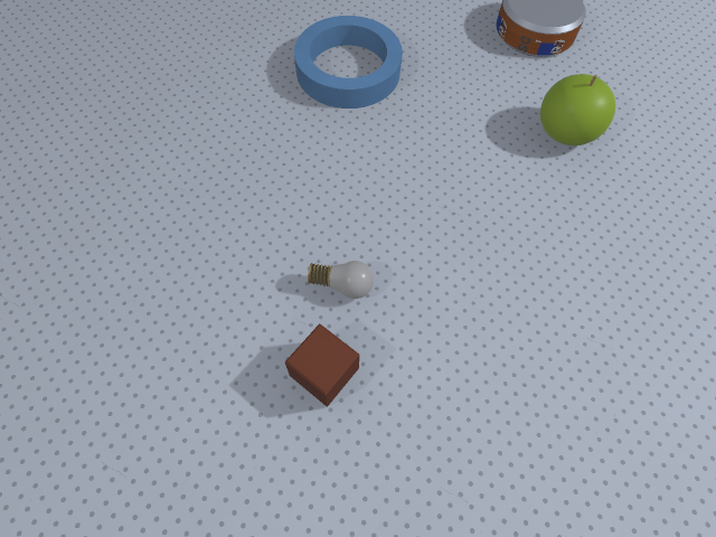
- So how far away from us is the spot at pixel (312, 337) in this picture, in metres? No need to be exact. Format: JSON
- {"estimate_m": 0.34}
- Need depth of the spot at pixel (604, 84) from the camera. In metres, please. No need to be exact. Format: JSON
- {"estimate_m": 0.44}
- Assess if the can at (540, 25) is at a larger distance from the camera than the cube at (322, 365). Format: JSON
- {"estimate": true}
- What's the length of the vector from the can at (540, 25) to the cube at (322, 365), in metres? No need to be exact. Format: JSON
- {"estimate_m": 0.40}
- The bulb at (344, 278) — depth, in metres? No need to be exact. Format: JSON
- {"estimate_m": 0.38}
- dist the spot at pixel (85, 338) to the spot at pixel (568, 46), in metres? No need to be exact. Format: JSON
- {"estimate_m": 0.53}
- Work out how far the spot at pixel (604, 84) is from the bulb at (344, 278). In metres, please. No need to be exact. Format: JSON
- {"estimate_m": 0.28}
